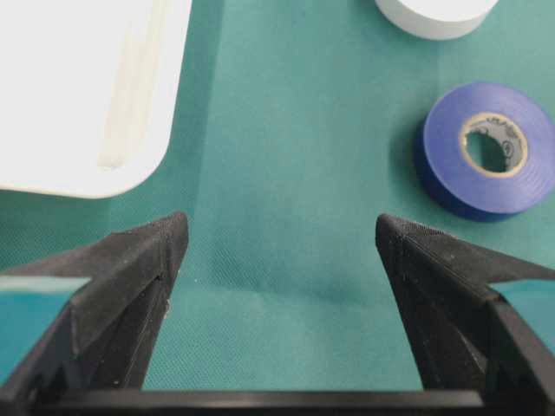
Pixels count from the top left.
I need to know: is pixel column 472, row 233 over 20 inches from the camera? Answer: No
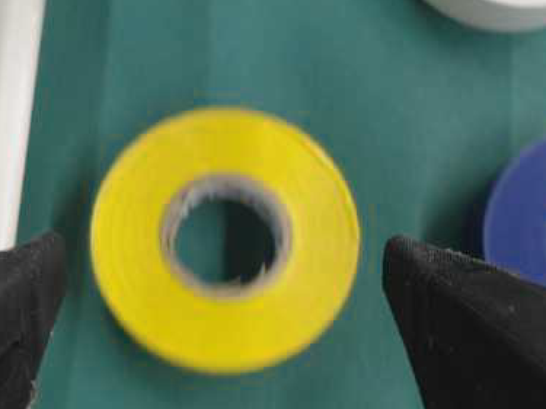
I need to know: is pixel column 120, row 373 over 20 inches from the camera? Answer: No
